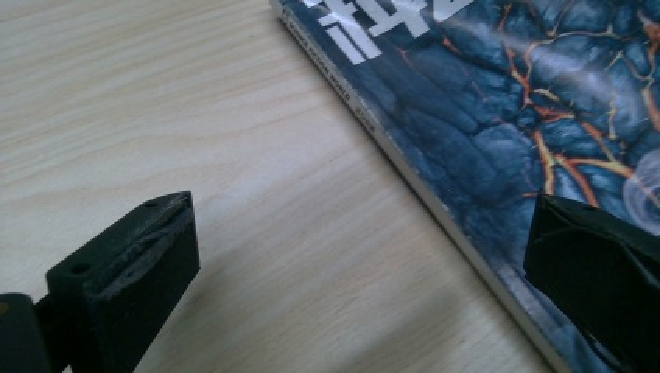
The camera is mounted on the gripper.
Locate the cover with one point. x=484, y=101
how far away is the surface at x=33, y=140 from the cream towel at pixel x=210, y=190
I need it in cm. I can't answer that: there isn't a cream towel in the photo.
